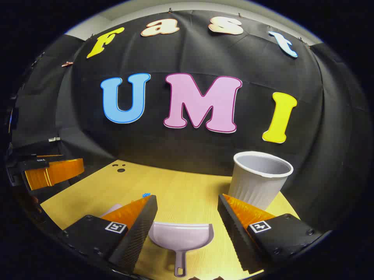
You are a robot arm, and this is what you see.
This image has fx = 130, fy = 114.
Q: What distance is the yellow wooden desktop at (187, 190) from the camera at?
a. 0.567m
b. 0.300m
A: a. 0.567m
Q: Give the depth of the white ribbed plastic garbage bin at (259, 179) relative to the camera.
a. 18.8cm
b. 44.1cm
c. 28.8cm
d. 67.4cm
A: c. 28.8cm
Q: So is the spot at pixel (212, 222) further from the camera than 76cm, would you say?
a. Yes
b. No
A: b. No
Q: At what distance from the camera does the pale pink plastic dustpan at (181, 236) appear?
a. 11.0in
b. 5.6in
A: a. 11.0in
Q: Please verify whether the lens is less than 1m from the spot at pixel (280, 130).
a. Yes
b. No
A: a. Yes
